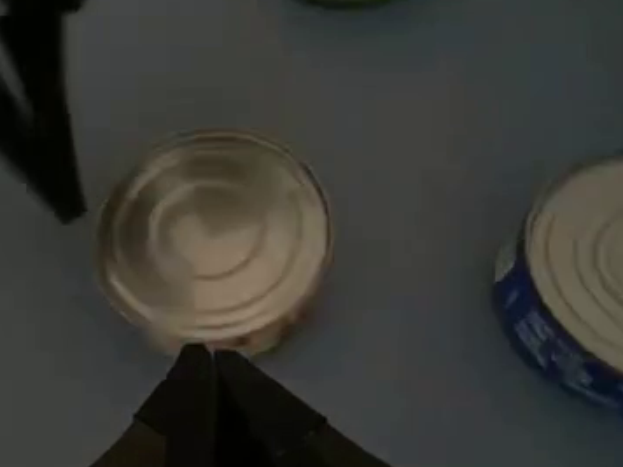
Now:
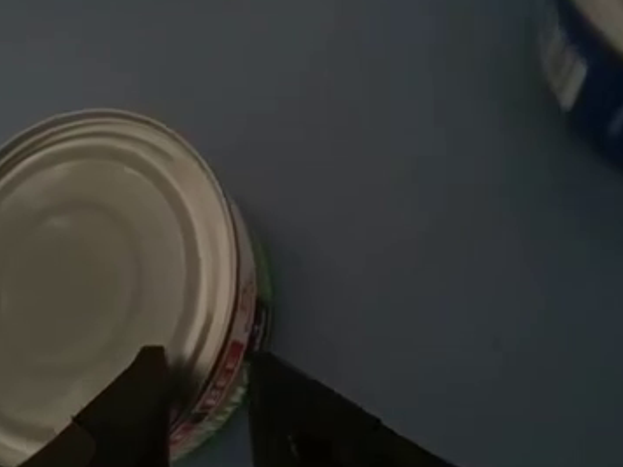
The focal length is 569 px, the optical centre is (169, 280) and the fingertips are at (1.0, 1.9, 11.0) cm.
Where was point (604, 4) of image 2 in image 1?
[534, 253]
